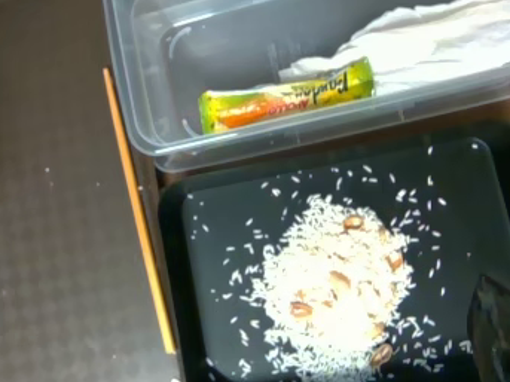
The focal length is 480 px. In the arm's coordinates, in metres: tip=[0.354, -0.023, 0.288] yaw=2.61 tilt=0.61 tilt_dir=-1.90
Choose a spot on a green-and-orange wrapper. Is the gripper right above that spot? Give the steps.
Green-and-orange wrapper: at (237, 109)
Going straight down, the gripper lands at: (275, 243)
Offset right in the image ≈ -0.028 m
Offset up in the image ≈ 0.102 m
Image right, in the arm's axes = (cos(yaw), sin(yaw)) = (cos(2.61), sin(2.61)) = (-0.862, 0.507)
Image up, in the arm's axes = (-sin(yaw), cos(yaw)) = (-0.507, -0.862)
Move = offset right × image right + offset up × image up = -0.028 × (-0.862, 0.507) + 0.102 × (-0.507, -0.862) = (-0.028, -0.102) m
Target = tip + move = (0.354, -0.023) + (-0.028, -0.102) = (0.326, -0.125) m
Distance to move = √((-0.028)² + (-0.102)²) = 0.106 m
Lined up (within 0.02 m)? 0.106 ≥ 0.02, so no
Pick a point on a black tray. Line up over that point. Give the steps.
Black tray: at (498, 243)
Going straight down, the gripper lands at: (275, 243)
Offset right in the image ≈ 0.167 m
Offset up in the image ≈ 0.003 m
Image right, in the arm's axes = (cos(yaw), sin(yaw)) = (cos(2.61), sin(2.61)) = (-0.862, 0.507)
Image up, in the arm's axes = (-sin(yaw), cos(yaw)) = (-0.507, -0.862)
Move = offset right × image right + offset up × image up = 0.167 × (-0.862, 0.507) + 0.003 × (-0.507, -0.862) = (-0.145, 0.082) m
Target = tip + move = (0.354, -0.023) + (-0.145, 0.082) = (0.209, 0.059) m
Distance to move = √((-0.145)² + 0.082²) = 0.167 m
Already lined up (within 0.02 m)? 0.167 ≥ 0.02, so no
